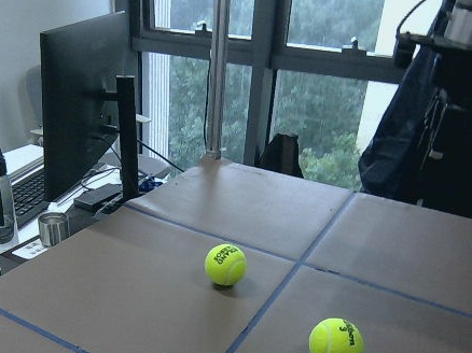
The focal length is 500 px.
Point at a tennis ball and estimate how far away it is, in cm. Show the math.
Position in the image: (335, 342)
Edges: (309, 344), (363, 344)
Span in pixels = 363 - 309 = 54 px
Real span ≈ 6.7 cm
Distance from the camera = focal length × real span / span in pixels = 500 × 6.7 / 54 = 62.0 cm
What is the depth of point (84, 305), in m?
0.764
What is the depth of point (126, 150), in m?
1.196
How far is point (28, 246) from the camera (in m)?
0.976
